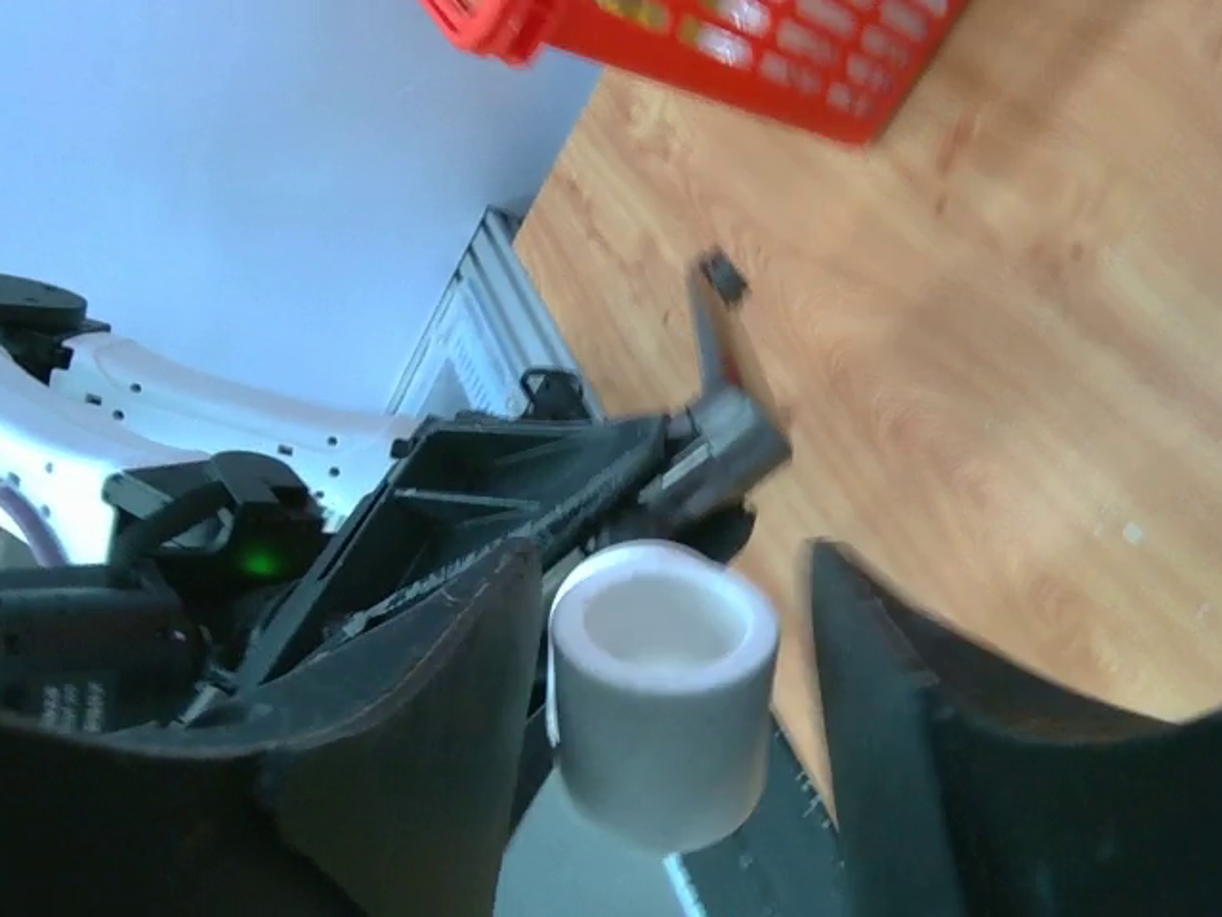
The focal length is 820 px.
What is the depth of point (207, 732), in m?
0.064
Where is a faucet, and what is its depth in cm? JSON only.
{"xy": [724, 446], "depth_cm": 19.3}
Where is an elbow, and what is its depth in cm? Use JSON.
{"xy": [661, 690], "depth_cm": 13.3}
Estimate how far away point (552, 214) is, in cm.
68.6
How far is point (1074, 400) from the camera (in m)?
0.359
